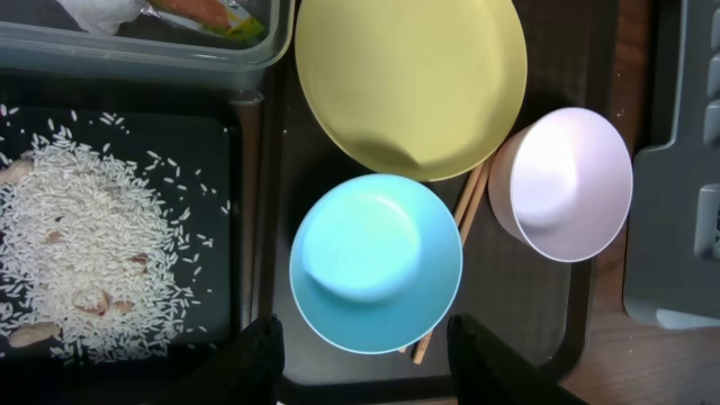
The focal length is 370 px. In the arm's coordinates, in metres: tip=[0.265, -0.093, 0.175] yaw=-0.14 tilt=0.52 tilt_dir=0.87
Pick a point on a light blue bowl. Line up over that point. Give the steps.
Light blue bowl: at (376, 257)
Where the gripper would land: (295, 250)
Offset right in the picture ~ 0.066 m
Offset up in the picture ~ -0.013 m
Picture right, in the arm's axes = (cos(yaw), sin(yaw)) = (cos(-0.14), sin(-0.14)) = (0.990, -0.140)
Picture up, in the arm's axes = (-sin(yaw), cos(yaw)) = (0.140, 0.990)
Move = offset right * picture right + offset up * picture up = 0.066 * (0.990, -0.140) + (-0.013) * (0.140, 0.990) = (0.064, -0.022) m
Target = tip + move = (0.265, -0.093) + (0.064, -0.022) = (0.329, -0.115) m
Length of the move = sqrt(0.064**2 + (-0.022)**2) = 0.068 m
Lined up already (within 0.02 m)? 0.068 >= 0.02, so no
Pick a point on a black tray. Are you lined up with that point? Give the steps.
Black tray: at (523, 293)
Where the gripper would land: (295, 250)
Offset right in the picture ~ 0.207 m
Offset up in the picture ~ -0.052 m
Picture right, in the arm's axes = (cos(yaw), sin(yaw)) = (cos(-0.14), sin(-0.14)) = (0.990, -0.140)
Picture up, in the arm's axes = (-sin(yaw), cos(yaw)) = (0.140, 0.990)
Move = offset right * picture right + offset up * picture up = 0.207 * (0.990, -0.140) + (-0.052) * (0.140, 0.990) = (0.198, -0.080) m
Target = tip + move = (0.265, -0.093) + (0.198, -0.080) = (0.463, -0.173) m
Length of the move = sqrt(0.198**2 + (-0.080)**2) = 0.214 m
Lined up (within 0.02 m)? 0.214 >= 0.02, so no
